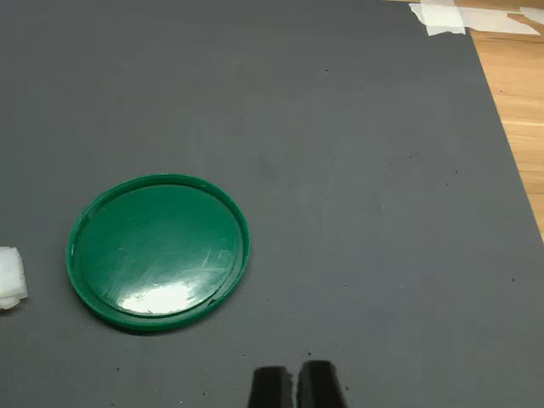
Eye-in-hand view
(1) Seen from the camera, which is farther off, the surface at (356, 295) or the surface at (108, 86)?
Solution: surface at (108, 86)
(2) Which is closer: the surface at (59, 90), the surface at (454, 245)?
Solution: surface at (454, 245)
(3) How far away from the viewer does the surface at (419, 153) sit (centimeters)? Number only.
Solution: 30.8
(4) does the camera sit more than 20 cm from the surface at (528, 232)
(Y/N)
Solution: Y
